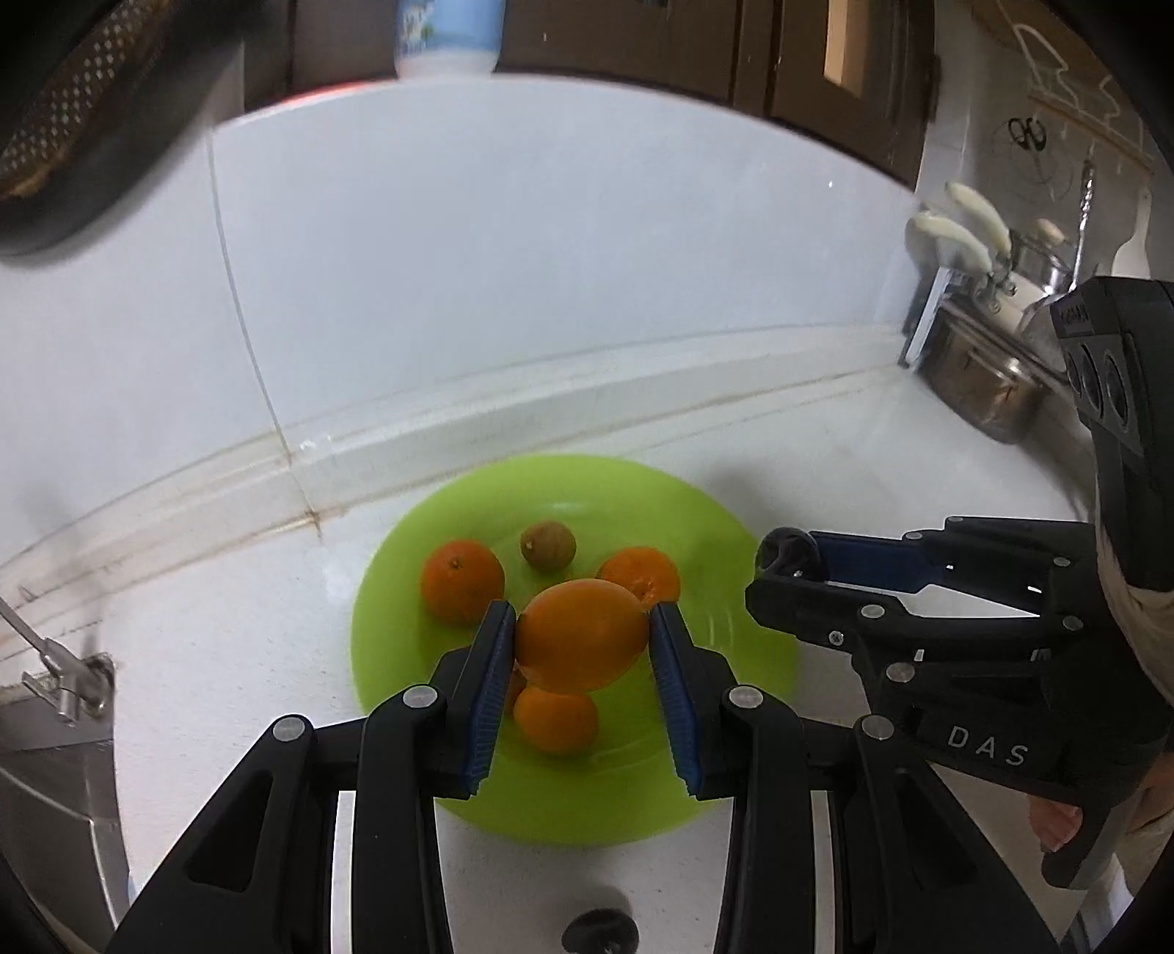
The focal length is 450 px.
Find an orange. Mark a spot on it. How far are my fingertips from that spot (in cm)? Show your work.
Where the fingertips would meet: at (581, 615), depth ≈ 13.1 cm
Orange: at (580, 634), depth ≈ 10.7 cm
Ahead = object depth - fingertip depth = 10.7 - 13.1 = -2.4 cm
Right of the fingertips ≈ 0.0 cm
Down from the fingertips ≈ -0.1 cm
Distance = √(ahead² + right² + down²) = √((-2.4)² + 0.0² + (-0.1)²) = 2.4 cm
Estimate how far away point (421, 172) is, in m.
0.171
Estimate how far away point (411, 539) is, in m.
0.232
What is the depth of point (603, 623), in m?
0.110
